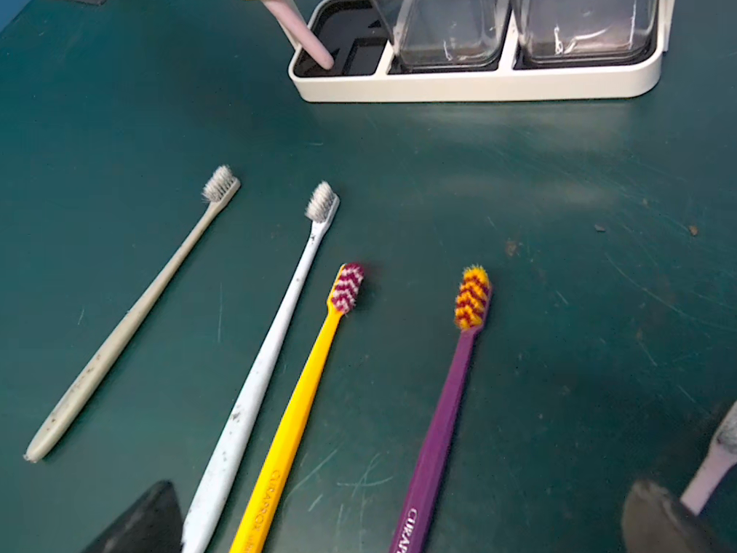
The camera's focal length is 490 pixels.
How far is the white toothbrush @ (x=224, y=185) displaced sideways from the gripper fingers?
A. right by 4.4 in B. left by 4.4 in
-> B. left by 4.4 in
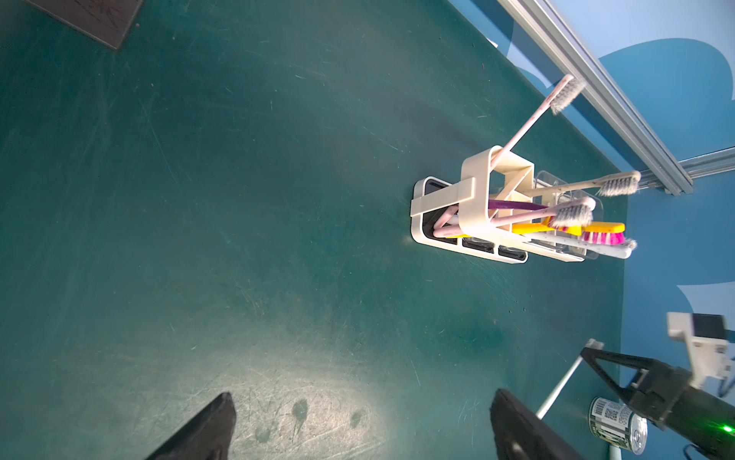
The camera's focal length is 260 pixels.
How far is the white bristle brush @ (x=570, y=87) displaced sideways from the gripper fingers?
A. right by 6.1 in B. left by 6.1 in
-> A. right by 6.1 in
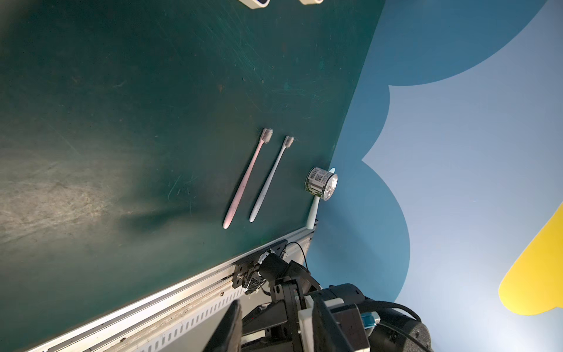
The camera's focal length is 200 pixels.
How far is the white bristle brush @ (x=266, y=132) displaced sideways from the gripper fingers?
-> left by 0.7 in
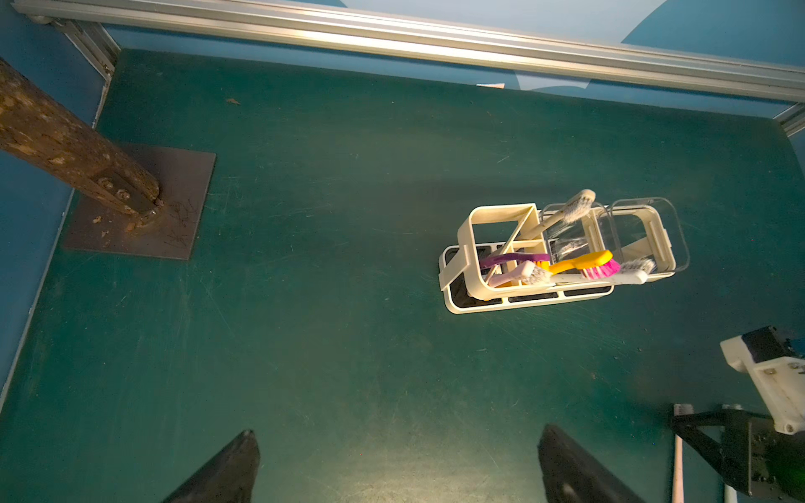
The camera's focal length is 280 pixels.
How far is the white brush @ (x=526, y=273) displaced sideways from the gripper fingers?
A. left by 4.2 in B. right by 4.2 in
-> B. right by 4.2 in
